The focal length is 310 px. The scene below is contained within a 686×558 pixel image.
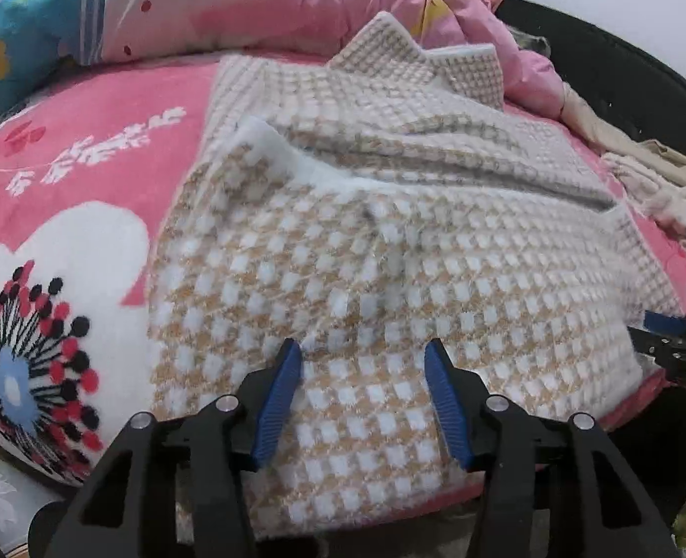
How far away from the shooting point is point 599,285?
0.151 m

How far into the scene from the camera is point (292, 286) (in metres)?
0.117

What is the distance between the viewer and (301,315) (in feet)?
0.374

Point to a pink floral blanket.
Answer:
(88, 164)

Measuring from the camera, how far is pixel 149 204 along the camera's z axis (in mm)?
146

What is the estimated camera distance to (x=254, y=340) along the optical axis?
0.353ft

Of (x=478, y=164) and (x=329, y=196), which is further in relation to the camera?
(x=478, y=164)

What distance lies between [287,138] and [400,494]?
176 millimetres

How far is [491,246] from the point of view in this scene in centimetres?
14.5

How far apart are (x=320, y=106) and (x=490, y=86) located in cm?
28.9

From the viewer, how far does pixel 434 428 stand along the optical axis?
97 millimetres

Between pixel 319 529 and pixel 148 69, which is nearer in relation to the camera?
pixel 319 529

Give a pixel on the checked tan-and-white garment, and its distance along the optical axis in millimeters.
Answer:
(386, 274), 123 millimeters

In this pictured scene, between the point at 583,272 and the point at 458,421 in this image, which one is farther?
the point at 583,272

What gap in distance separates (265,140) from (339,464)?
0.466 ft

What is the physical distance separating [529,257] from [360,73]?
28.3 centimetres

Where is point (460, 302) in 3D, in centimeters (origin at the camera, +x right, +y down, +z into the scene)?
(5.2, 1.1, 12.6)

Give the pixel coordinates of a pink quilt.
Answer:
[242, 11]

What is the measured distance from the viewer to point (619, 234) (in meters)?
0.209

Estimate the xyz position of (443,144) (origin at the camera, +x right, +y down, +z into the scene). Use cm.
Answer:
(6.5, -8.9, 17.8)
